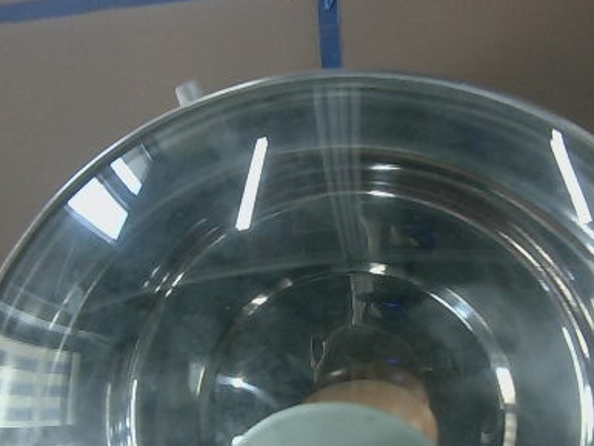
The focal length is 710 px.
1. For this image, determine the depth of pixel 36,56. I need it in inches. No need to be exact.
About 14 inches.
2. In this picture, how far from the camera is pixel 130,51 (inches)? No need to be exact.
About 14 inches.
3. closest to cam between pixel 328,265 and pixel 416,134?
Pixel 416,134.
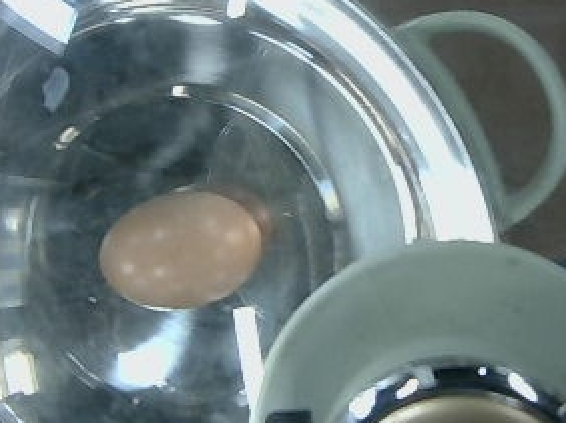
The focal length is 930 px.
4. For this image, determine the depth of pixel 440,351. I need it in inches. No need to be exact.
About 6 inches.
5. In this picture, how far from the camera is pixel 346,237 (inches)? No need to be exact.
About 12 inches.
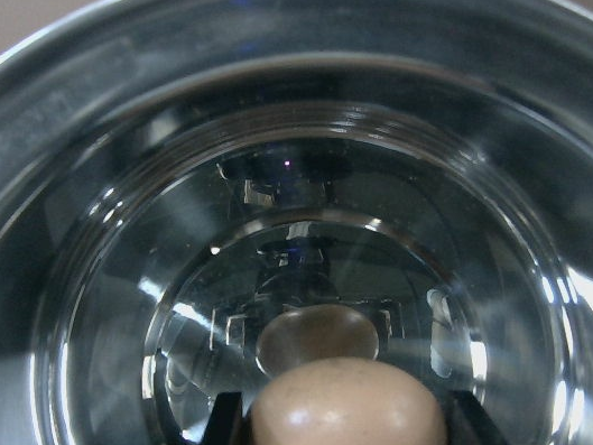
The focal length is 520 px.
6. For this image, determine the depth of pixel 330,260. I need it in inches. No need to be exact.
About 8 inches.
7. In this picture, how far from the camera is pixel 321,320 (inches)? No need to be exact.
About 7 inches.
